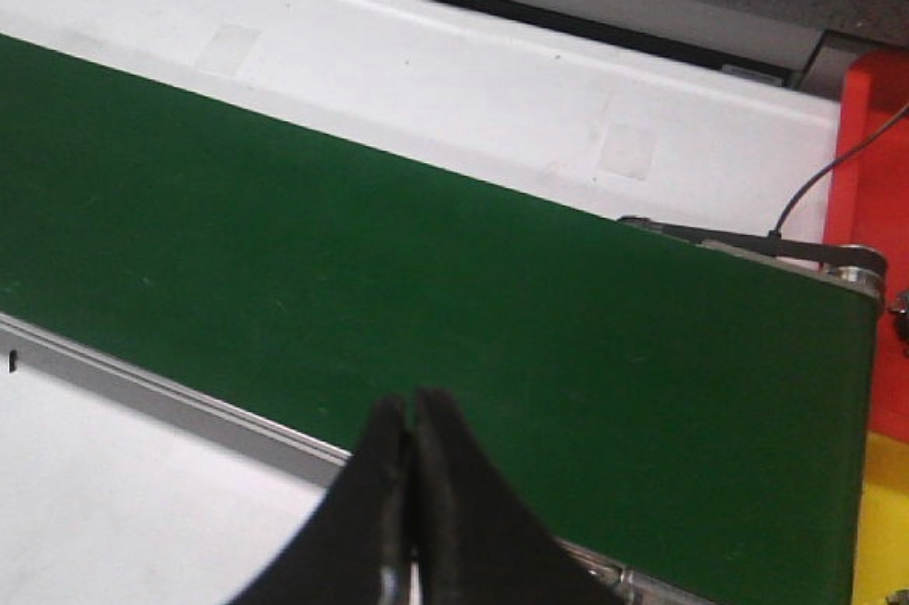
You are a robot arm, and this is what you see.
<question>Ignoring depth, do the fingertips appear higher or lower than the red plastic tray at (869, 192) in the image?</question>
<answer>lower</answer>
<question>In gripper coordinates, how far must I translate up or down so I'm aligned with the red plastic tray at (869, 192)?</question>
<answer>5.7 cm down</answer>
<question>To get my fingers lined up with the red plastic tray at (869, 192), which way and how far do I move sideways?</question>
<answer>26.3 cm right</answer>
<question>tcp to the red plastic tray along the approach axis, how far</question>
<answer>33.4 cm</answer>
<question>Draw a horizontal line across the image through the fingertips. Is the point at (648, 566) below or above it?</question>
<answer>below</answer>
